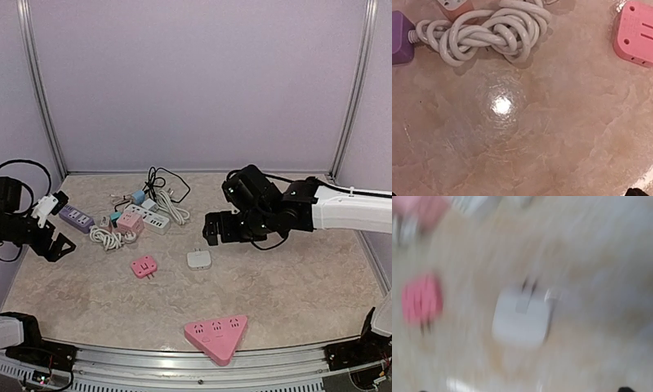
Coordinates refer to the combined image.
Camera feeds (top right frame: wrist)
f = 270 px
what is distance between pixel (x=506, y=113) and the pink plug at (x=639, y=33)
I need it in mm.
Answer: 157 millimeters
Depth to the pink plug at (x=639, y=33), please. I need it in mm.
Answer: 252 millimeters
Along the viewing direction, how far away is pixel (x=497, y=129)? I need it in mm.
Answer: 254 millimeters
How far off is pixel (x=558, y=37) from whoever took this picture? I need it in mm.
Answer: 268 millimeters
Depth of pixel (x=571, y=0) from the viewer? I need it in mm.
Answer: 276 millimeters
